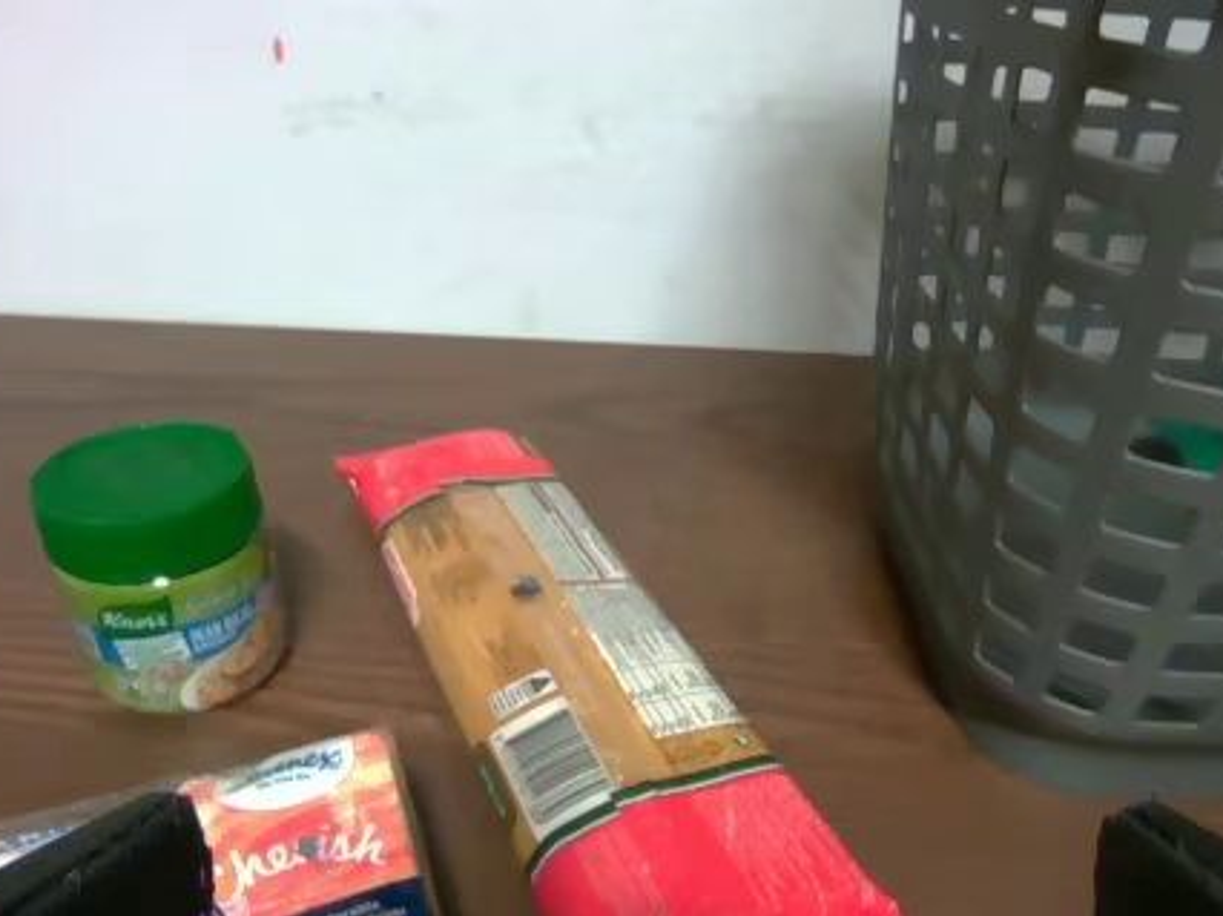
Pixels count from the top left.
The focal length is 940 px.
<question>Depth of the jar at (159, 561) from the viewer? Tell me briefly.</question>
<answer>From the lens, the jar at (159, 561) is about 28.6 centimeters away.</answer>
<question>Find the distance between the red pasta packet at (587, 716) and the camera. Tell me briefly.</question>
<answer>The red pasta packet at (587, 716) is at a depth of 29.0 centimeters.</answer>
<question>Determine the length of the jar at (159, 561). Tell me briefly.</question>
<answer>End to end, the jar at (159, 561) spans about 10.0 centimeters.</answer>
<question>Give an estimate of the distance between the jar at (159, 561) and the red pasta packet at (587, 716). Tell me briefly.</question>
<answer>The jar at (159, 561) and the red pasta packet at (587, 716) are 14.0 centimeters apart.</answer>
